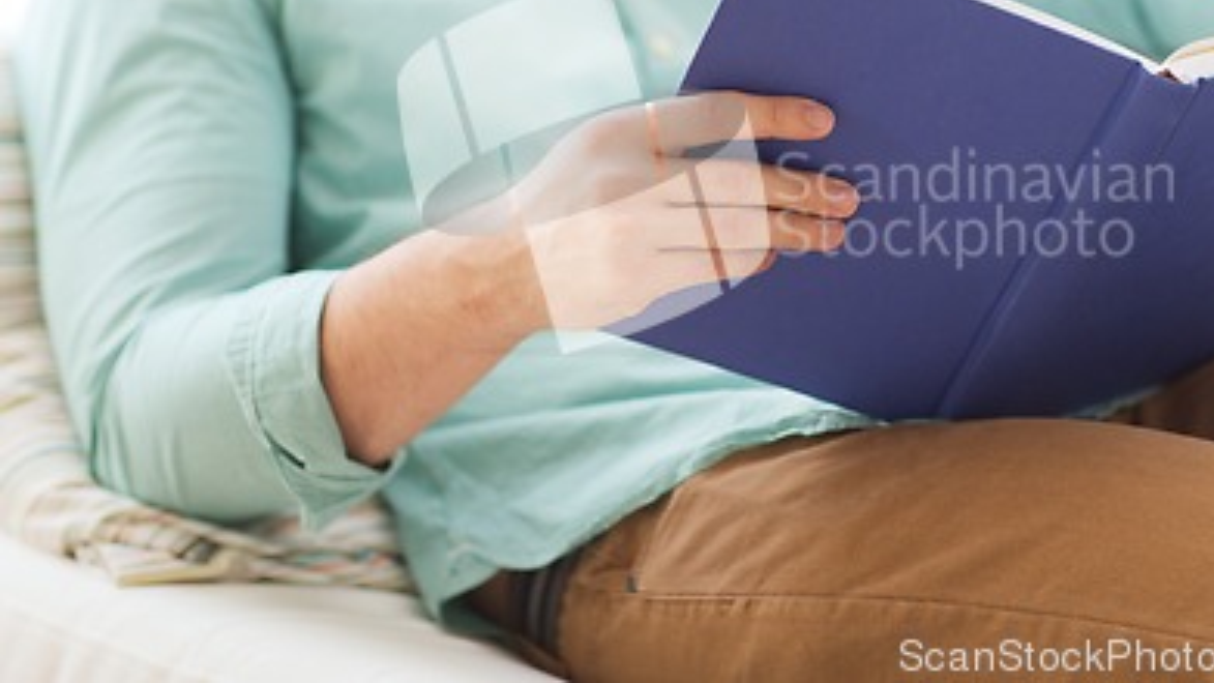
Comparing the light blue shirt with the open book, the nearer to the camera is the open book.
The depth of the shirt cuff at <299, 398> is 1.51 m.
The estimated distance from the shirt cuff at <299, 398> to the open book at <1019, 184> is 0.36 m.
